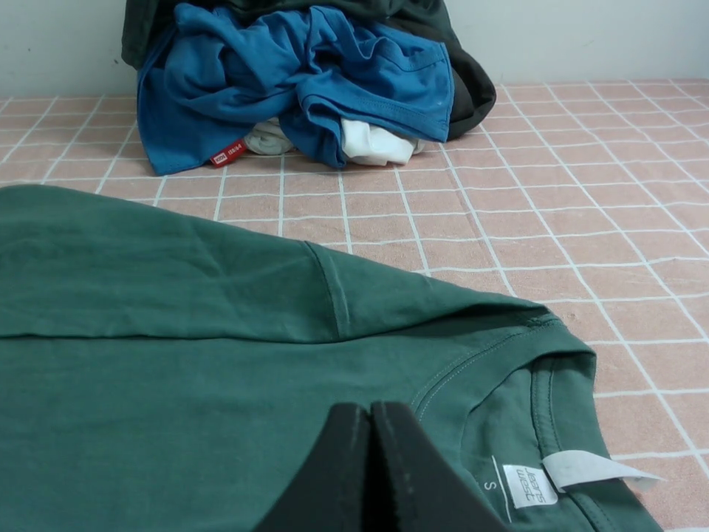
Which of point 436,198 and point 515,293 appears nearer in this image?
point 515,293

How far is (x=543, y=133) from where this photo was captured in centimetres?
63.7

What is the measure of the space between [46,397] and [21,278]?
0.355 ft

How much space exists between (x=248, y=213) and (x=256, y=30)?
14.9 centimetres

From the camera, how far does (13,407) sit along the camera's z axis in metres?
0.330

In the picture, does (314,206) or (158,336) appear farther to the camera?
(314,206)

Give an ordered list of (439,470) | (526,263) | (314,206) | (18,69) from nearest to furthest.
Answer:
(439,470)
(526,263)
(314,206)
(18,69)

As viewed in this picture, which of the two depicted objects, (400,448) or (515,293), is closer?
(400,448)

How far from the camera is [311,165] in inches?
22.67

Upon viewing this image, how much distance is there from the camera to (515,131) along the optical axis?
64.1cm

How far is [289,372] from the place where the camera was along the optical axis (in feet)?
1.155

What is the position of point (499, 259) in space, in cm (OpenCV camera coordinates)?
(9.7, -0.4, 44.7)

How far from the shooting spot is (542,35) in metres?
0.732

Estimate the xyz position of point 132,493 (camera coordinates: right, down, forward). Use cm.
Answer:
(-9.6, 9.8, 28.8)

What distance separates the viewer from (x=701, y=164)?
0.577 meters

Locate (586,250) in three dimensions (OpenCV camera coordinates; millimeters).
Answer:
(158, -11, 459)

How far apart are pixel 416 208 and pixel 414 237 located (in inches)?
1.75

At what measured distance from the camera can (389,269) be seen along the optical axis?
39.8 cm

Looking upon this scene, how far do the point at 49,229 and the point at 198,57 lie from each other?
0.185 m

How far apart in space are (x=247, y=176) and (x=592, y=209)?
0.274 meters

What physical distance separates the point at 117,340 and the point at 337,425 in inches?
11.85

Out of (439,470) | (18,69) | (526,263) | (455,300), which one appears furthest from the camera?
(18,69)

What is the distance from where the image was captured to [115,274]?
1.367ft
